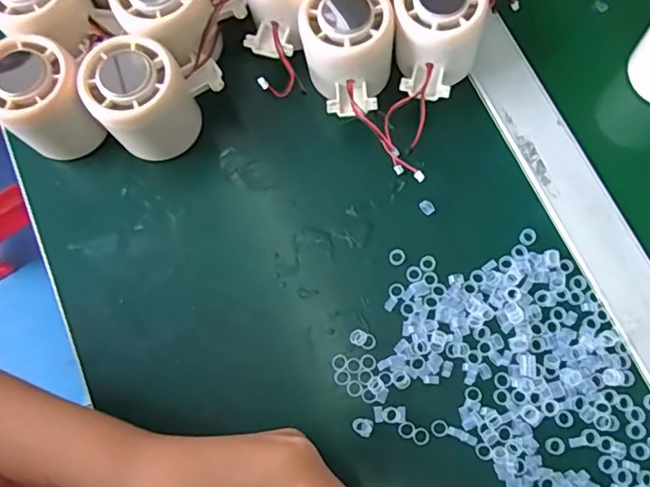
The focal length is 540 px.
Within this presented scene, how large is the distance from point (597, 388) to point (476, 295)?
0.284 ft

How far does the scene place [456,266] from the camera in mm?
320

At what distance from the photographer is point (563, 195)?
1.086 feet

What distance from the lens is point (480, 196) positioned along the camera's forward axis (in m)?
0.335

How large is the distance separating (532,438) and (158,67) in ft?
0.982

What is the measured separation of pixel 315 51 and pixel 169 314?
0.178 m

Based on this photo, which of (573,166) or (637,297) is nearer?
(637,297)

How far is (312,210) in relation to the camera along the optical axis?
0.344 meters

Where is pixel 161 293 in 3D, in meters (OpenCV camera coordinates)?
(-0.098, 0.031, 0.335)

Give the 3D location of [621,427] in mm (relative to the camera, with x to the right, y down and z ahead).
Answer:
(169, 105, 285)

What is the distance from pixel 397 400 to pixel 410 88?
192mm

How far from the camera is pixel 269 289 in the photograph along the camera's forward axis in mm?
330

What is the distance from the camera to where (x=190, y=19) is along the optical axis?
335 mm

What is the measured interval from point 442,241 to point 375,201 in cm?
5.0

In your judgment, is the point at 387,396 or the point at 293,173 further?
the point at 293,173

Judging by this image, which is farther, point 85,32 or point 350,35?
point 85,32

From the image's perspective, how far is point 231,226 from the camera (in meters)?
0.346

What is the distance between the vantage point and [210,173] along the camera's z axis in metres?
0.361

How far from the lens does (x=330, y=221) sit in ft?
1.114

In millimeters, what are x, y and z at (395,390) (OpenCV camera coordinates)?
(41, 85, 302)

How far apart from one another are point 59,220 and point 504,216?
10.94 inches
